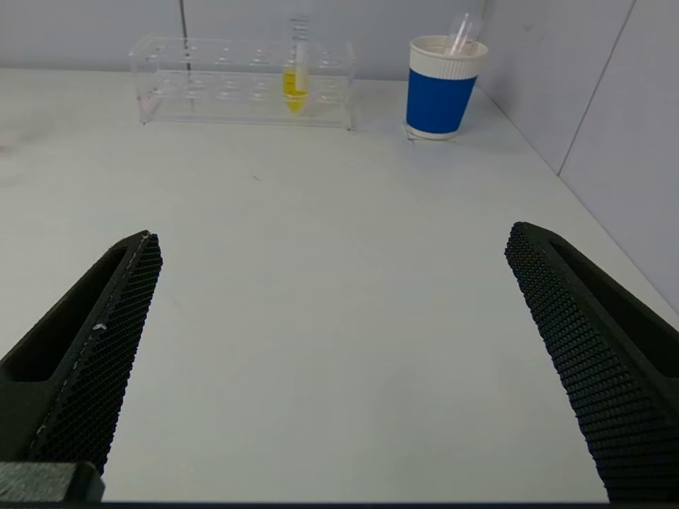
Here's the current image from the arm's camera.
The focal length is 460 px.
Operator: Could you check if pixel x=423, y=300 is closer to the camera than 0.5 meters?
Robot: Yes
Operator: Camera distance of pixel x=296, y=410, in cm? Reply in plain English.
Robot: In this image, the depth of pixel x=296, y=410 is roughly 24.0 centimeters.
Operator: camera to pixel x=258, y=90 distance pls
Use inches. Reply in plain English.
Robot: The estimated depth of pixel x=258, y=90 from the camera is 23.0 inches.
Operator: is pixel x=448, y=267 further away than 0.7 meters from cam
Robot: No
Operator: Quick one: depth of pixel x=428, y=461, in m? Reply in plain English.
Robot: From where the picture was taken, pixel x=428, y=461 is about 0.225 meters away.
